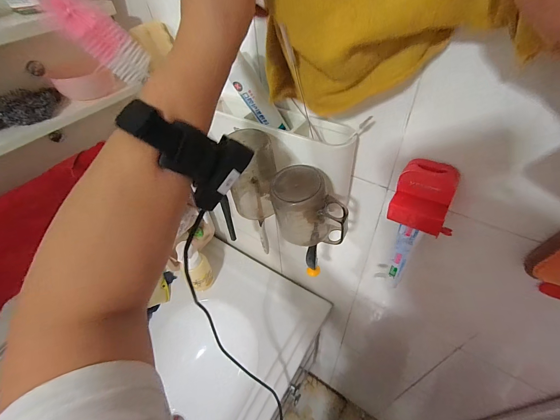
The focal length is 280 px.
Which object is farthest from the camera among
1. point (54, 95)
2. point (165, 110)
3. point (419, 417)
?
point (419, 417)

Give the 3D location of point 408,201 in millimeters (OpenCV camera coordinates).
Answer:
(148, -10, 317)

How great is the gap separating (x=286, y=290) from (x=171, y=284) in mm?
310

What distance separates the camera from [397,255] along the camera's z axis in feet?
1.20

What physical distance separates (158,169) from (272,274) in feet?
1.91

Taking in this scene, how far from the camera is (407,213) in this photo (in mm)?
322

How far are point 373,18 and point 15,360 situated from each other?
32.2cm

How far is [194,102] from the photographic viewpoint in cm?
19.7

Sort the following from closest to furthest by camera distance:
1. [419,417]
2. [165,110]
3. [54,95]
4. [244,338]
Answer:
1. [165,110]
2. [54,95]
3. [244,338]
4. [419,417]

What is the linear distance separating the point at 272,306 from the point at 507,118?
58.8 cm

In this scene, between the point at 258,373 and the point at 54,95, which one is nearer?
the point at 54,95

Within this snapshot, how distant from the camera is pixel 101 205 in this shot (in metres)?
0.18

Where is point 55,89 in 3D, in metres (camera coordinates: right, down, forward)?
(-0.321, -0.172, 0.394)

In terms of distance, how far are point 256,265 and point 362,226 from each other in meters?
0.39

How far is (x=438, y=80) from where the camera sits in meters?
0.26

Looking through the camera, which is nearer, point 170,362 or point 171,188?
point 171,188

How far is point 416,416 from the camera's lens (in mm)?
1060

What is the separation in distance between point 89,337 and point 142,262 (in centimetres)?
5.6

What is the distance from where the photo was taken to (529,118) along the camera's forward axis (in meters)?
0.24

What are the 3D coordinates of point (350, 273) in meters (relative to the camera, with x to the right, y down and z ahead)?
(0.142, 0.127, 0.552)

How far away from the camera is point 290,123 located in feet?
1.27

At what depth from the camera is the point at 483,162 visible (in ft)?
0.94

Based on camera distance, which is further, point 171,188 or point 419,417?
point 419,417
